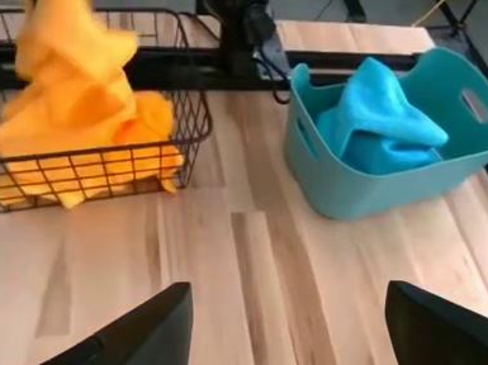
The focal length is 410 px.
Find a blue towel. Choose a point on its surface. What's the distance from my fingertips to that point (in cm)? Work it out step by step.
Where the fingertips would meet: at (294, 299), depth ≈ 10.9 cm
Blue towel: at (382, 134), depth ≈ 46.1 cm
Forward = object depth - fingertip depth = 46.1 - 10.9 = 35.2 cm
Right of the fingertips ≈ 13.2 cm
Down from the fingertips ≈ -12.4 cm
Total distance = √(forward² + right² + down²) = √(35.2² + 13.2² + (-12.4)²) = 39.6 cm
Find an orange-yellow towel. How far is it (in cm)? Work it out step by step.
Location: (77, 112)
Opposite edges: (6, 103), (170, 103)
Span in pixels = 170 - 6 = 164 px
True span ≈ 18.9 cm
Distance from the camera = focal length · true span / span in pixels = 410 · 18.9 / 164 = 47.2 cm
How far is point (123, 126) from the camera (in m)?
0.497
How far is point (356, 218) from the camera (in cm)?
53.7
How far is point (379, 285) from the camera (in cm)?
50.4
